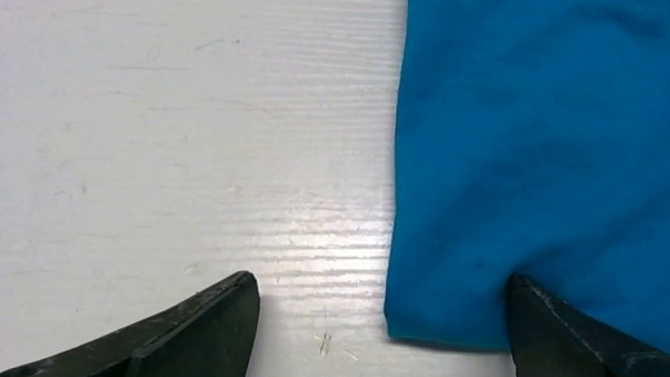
In the photo, the blue cloth at 609,107 is found to the right of the gripper.
Along where the gripper points, the separation between its tips and the blue cloth at 609,107 is 51 mm.
